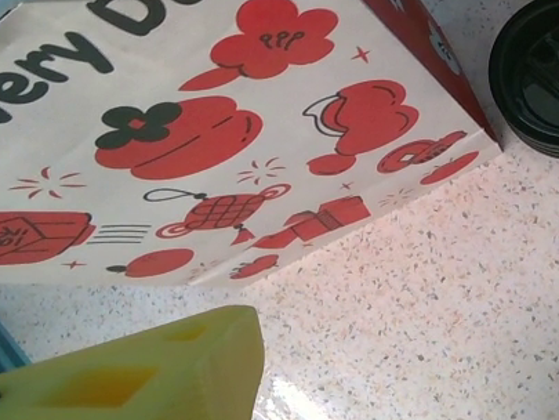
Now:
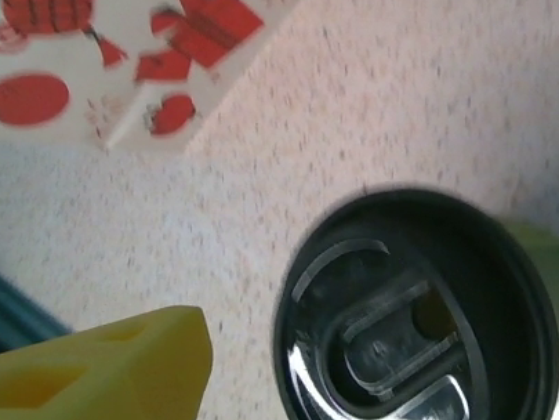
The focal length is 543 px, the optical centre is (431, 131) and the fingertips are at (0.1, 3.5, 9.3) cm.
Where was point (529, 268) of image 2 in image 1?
out of view
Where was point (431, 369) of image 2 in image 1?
out of view
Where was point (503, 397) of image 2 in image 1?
out of view
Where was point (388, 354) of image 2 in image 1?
out of view
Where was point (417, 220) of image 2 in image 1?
out of view
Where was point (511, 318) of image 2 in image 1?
out of view
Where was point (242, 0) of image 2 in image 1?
[364, 204]
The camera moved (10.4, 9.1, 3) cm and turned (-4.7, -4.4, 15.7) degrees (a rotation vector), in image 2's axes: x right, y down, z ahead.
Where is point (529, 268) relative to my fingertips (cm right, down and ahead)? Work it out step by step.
In image 1: out of view, so can't triangulate
Depth by eye ≈ 14.1 cm
Right of the camera = (x − centre x) × depth ÷ focal length = (529 − 431) × 14.1 ÷ 543 = 2.5 cm
Down from the camera = (y − centre y) × depth ÷ focal length = (268 − 131) × 14.1 ÷ 543 = 3.6 cm
Offset = (right, down, depth) − fingertips = (2.5, 3.6, 14.1) − (0.1, 3.5, 9.3) = (2.4, 0.1, 4.8) cm
Is that point where the fingertips would close? no
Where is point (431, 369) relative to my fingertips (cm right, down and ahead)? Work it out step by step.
In image 1: out of view, so can't triangulate
Depth by eye ≈ 13.5 cm
Right of the camera = (x − centre x) × depth ÷ focal length = (431 − 431) × 13.5 ÷ 543 = 0.0 cm
Down from the camera = (y − centre y) × depth ÷ focal length = (369 − 131) × 13.5 ÷ 543 = 5.9 cm
Offset = (right, down, depth) − fingertips = (0.0, 5.9, 13.5) − (0.1, 3.5, 9.3) = (-0.1, 2.4, 4.2) cm
Is that point where the fingertips would close? no
